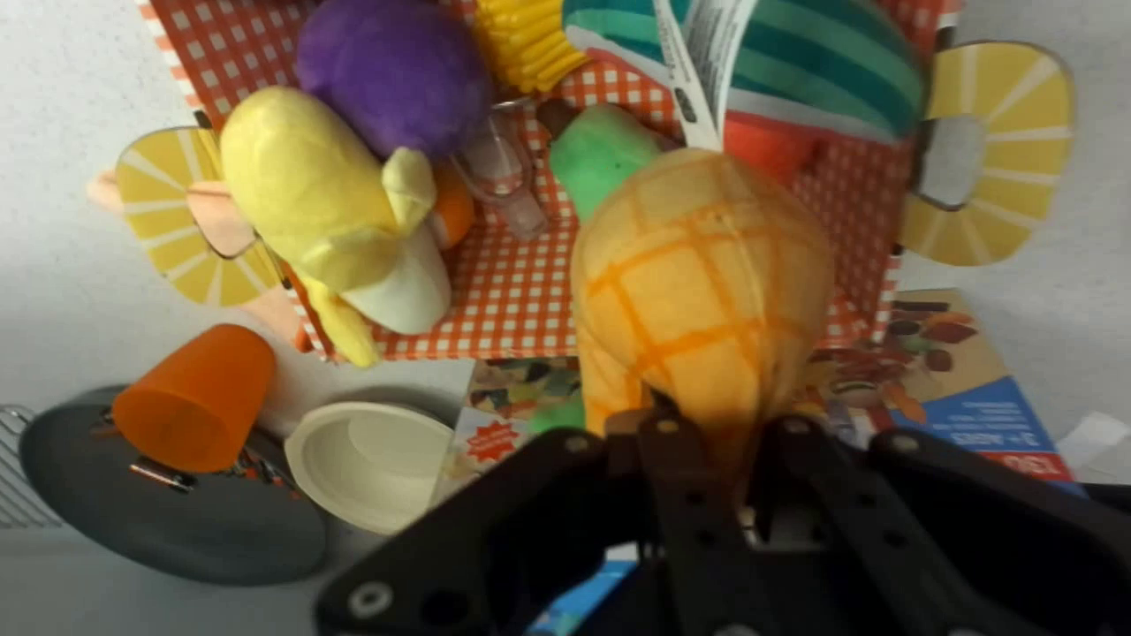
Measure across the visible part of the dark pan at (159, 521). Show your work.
True size ≈ 25.4 cm
Edges: (36, 417), (294, 582)
Size in pixels = sqrt((294 - 36)^2 + (582 - 417)^2) = 306 px
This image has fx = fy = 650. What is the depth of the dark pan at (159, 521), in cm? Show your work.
Distance from the camera = focal length * true size / size in pixels = 650 * 25.4 / 306 = 54.0 cm
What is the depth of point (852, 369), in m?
0.336
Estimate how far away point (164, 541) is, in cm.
60.5
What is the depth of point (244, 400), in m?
0.422
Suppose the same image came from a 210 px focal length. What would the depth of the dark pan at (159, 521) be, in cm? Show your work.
Distance from the camera = focal length * true size / size in pixels = 210 * 25.4 / 306 = 17.4 cm
